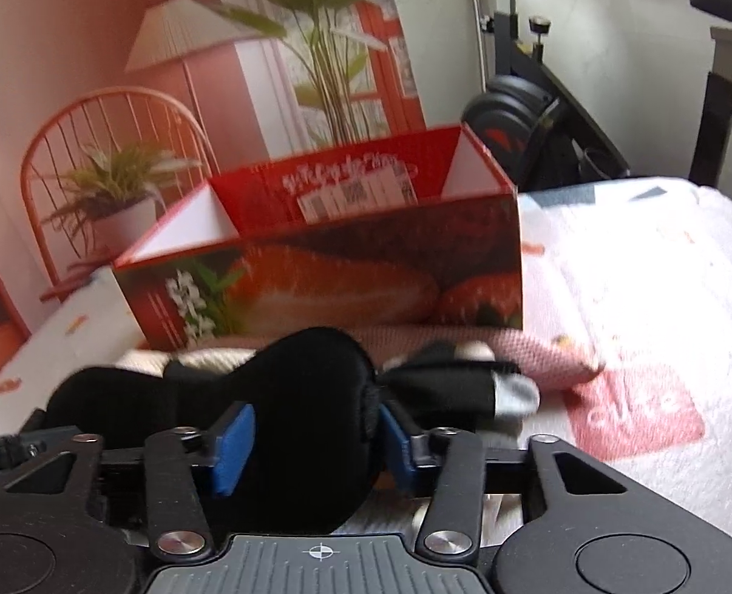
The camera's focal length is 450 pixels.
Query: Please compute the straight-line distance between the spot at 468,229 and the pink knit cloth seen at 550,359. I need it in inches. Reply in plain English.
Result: The estimated distance from the pink knit cloth seen at 550,359 to the spot at 468,229 is 4 in.
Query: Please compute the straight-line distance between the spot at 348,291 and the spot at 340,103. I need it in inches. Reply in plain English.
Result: The estimated distance from the spot at 340,103 to the spot at 348,291 is 31 in.
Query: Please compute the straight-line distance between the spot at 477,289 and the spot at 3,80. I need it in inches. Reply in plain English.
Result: The estimated distance from the spot at 3,80 to the spot at 477,289 is 38 in.
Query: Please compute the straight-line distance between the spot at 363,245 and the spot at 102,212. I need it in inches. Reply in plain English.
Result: The estimated distance from the spot at 102,212 to the spot at 363,245 is 31 in.
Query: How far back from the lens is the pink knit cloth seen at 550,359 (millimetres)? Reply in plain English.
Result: The pink knit cloth seen at 550,359 sits 294 mm from the camera.
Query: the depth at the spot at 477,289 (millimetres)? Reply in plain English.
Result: Looking through the camera, the spot at 477,289 is about 316 mm away.
